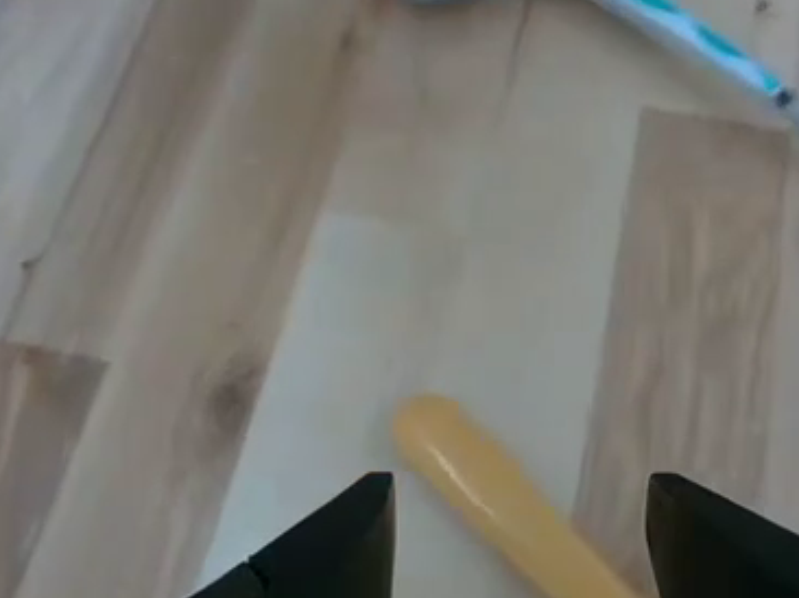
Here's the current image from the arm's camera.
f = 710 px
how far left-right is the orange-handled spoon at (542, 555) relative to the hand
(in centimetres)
1 centimetre to the right

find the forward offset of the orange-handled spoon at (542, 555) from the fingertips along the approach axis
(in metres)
0.05 metres

